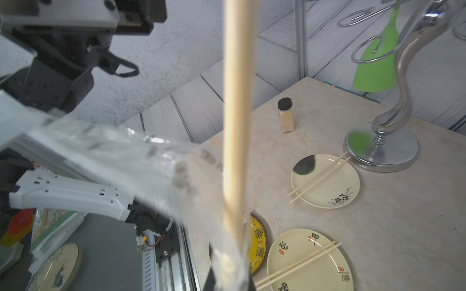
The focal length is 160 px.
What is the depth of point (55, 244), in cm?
58.1
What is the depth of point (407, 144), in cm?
37.8
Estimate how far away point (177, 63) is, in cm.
54.3
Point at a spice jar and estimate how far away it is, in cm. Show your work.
Pixel: (285, 103)
Endpoints: (284, 97), (287, 132)
Apparent span = sqrt((287 - 284)^2 + (132 - 97)^2) = 35 px
True span ≈ 10.8 cm
Depth = focal length * true span / apparent span = 160 * 10.8 / 35 = 49.4 cm
